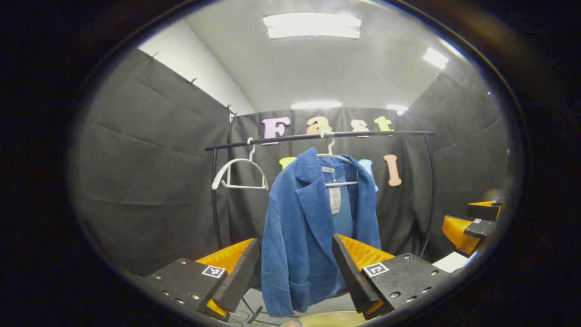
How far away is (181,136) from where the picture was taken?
0.830 meters

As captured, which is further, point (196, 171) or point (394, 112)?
point (394, 112)

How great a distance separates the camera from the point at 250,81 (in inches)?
92.48

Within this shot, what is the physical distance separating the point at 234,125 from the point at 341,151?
114.6 cm

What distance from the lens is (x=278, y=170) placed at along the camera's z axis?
113.7 cm

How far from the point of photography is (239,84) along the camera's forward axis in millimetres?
2422

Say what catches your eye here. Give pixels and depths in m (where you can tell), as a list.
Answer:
- blue corduroy jacket [313, 227]: 0.322 m
- black rail [317, 136]: 0.470 m
- empty white hanger [238, 175]

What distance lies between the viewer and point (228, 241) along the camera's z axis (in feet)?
2.901

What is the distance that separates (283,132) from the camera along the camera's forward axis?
51.46 inches

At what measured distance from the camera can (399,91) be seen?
1865mm

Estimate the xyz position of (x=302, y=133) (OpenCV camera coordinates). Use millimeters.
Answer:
(105, -338, 1285)

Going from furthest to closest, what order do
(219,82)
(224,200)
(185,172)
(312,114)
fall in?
(219,82)
(312,114)
(224,200)
(185,172)

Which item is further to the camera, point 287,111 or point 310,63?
point 310,63

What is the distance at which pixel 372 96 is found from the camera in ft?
7.494

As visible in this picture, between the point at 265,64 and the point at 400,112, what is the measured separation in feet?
7.370

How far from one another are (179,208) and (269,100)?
305.0 centimetres

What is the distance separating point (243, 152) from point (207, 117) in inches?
21.23

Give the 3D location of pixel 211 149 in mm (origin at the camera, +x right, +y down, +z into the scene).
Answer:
(-343, -80, 558)
